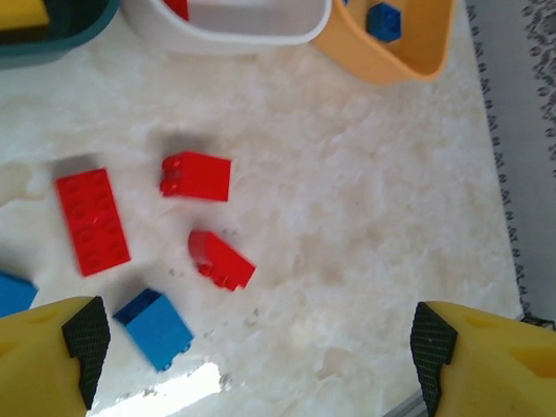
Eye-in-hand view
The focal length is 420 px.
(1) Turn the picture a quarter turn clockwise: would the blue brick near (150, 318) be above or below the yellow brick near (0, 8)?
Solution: Below.
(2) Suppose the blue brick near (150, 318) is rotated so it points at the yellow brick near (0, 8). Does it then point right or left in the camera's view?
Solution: Left.
